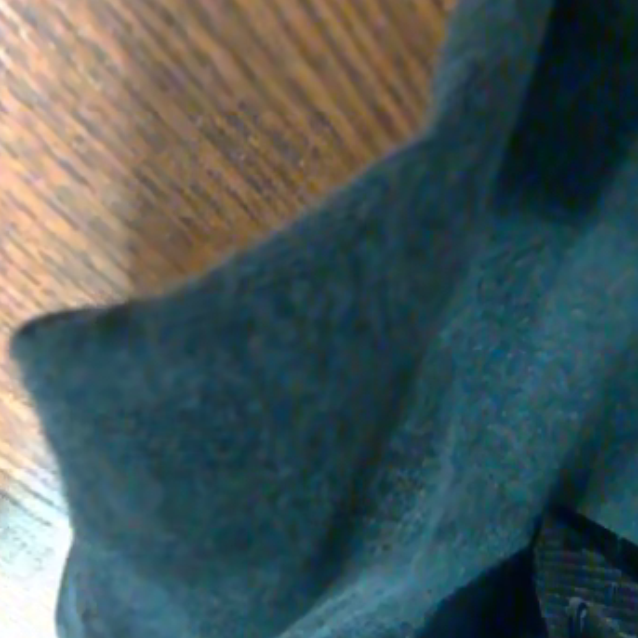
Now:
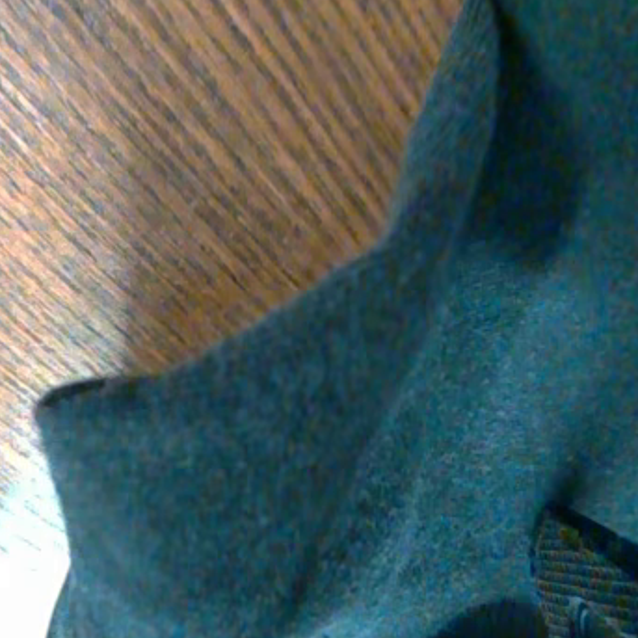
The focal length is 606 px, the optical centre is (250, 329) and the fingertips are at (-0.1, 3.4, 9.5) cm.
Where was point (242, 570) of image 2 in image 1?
[261, 528]
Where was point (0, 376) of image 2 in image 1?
out of view
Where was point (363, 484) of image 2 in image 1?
[396, 431]
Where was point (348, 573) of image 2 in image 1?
[379, 529]
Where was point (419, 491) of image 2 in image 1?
[453, 439]
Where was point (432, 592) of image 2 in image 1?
[466, 546]
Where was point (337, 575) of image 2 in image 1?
[367, 531]
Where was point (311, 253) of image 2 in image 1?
[330, 176]
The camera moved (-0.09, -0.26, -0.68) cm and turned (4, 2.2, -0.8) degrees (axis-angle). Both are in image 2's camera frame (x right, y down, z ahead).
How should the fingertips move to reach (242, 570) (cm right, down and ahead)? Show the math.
Match in image 1: (261, 528)
Lens distortion: small
Corrected for the turn = (261, 528) rotated by (-4, -2.2, 0.8) degrees = (235, 576)
Parallax in x = 235 - 242 = -7 px, too small to triangulate
Depth ≈ 8.9 cm
Right of the camera = (x - centre x) · depth / focal length = (242 - 250) · 8.9 / 606 = -0.1 cm
Down from the camera = (y - centre y) · depth / focal length = (570 - 329) · 8.9 / 606 = 3.5 cm
From the fingertips = (right, down, depth) - fingertips = (-0.1, 3.5, 8.9) - (-0.1, 3.4, 9.5) = (0.0, 0.1, -0.6) cm
Would the fingertips close on that exact spot? yes
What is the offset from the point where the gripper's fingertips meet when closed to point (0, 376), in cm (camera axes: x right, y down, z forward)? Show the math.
Match in image 1: out of view, so can't triangulate
Depth ≈ 8.2 cm
Right of the camera = (x - centre x) · depth / focal length = (0 - 250) · 8.2 / 606 = -3.4 cm
Down from the camera = (y - centre y) · depth / focal length = (376 - 329) · 8.2 / 606 = 0.6 cm
From the fingertips = (right, down, depth) - fingertips = (-3.4, 0.6, 8.2) - (-0.1, 3.4, 9.5) = (-3.3, -2.8, -1.3) cm
Would the fingertips close on that exact spot? no
